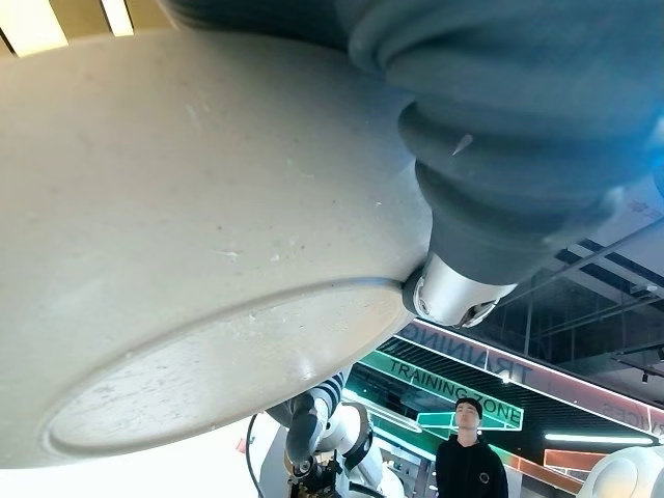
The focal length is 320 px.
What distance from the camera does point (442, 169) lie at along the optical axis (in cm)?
7.5

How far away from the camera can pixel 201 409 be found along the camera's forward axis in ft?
0.507

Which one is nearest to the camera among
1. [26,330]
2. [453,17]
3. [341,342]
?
[453,17]

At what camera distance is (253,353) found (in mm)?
133

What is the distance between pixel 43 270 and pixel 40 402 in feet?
0.179

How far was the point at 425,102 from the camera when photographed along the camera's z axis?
6.7 centimetres

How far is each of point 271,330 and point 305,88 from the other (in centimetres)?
8.6

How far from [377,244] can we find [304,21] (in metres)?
0.066

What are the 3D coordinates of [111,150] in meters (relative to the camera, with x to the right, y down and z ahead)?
(-0.042, -0.022, 0.060)

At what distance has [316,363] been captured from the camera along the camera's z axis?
175 millimetres

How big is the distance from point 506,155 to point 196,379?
5.05 inches

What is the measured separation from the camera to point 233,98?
0.063 metres

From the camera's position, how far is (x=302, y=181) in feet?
0.266

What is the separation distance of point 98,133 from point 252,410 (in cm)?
17.3

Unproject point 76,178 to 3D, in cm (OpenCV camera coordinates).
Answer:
(-4.9, -1.7, 6.1)

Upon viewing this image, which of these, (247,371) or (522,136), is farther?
(247,371)

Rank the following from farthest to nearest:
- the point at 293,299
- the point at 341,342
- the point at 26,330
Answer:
the point at 341,342, the point at 293,299, the point at 26,330

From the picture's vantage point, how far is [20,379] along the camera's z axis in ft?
0.286

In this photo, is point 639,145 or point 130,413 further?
point 130,413

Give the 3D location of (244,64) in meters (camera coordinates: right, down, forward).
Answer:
(-0.017, -0.037, 0.060)

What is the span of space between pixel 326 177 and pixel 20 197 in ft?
0.200

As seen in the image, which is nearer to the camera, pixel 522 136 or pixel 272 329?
pixel 522 136

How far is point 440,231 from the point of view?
0.325ft
